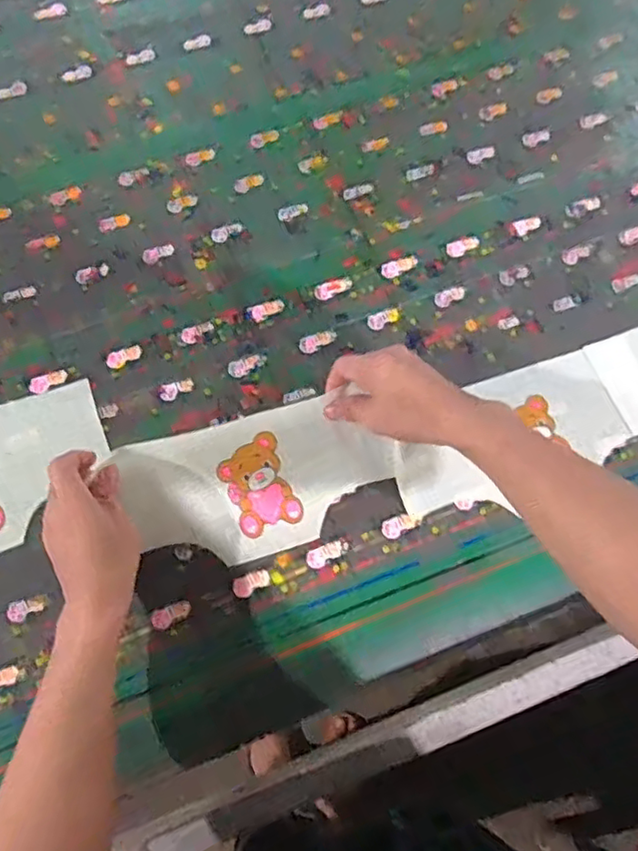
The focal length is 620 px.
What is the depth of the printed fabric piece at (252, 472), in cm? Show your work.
Opposite edges: (129, 513), (394, 447)
True size ≈ 24.8 cm
Size in pixels = √((394 − 129)² + (513 − 447)²) = 273 px
Distance from the camera = focal length × true size / size in pixels = 620 × 24.8 / 273 = 56.3 cm
